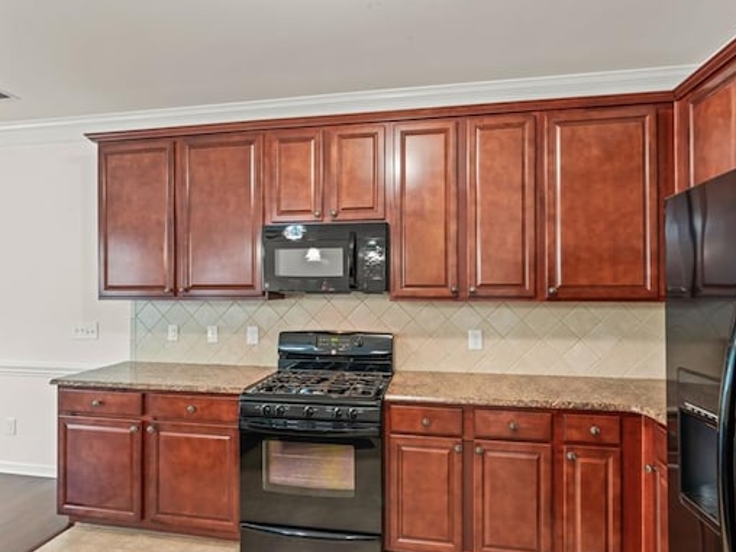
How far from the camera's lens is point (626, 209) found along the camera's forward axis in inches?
107

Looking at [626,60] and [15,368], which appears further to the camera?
[15,368]

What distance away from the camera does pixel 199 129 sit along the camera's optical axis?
3.13 m

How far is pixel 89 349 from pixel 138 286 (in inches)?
36.1

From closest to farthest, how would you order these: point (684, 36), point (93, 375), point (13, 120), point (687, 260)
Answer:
point (687, 260) → point (684, 36) → point (93, 375) → point (13, 120)

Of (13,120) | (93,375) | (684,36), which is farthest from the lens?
(13,120)

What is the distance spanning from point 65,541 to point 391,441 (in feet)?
6.51

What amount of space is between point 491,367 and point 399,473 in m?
0.93

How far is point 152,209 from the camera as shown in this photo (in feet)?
10.5

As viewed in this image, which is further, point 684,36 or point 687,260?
point 684,36

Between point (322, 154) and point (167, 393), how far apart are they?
1634mm

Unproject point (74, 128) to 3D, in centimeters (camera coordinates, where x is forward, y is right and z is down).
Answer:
(375, -216, -109)

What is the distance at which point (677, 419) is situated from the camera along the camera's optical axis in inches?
67.0

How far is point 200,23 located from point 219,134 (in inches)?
32.5

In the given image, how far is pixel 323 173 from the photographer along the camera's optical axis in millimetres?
3019

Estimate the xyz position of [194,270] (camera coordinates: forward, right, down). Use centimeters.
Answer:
(316, -107, -4)

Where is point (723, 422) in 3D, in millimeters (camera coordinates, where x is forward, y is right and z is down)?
(1247, 857, 353)

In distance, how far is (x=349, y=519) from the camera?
2.60 meters

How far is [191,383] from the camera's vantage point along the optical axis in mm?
2876

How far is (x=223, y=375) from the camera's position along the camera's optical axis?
3091mm

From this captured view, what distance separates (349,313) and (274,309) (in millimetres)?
518

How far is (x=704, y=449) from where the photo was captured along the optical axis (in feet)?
5.21

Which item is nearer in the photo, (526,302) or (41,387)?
(526,302)
